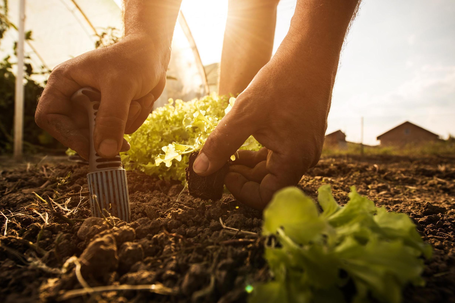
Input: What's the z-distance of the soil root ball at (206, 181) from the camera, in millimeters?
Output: 344
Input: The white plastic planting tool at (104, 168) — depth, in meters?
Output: 0.317
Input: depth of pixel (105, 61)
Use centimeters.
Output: 32.9
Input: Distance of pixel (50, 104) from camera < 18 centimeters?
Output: No.
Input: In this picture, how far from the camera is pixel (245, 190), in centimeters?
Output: 31.6
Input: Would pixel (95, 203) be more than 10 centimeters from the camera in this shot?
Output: Yes.
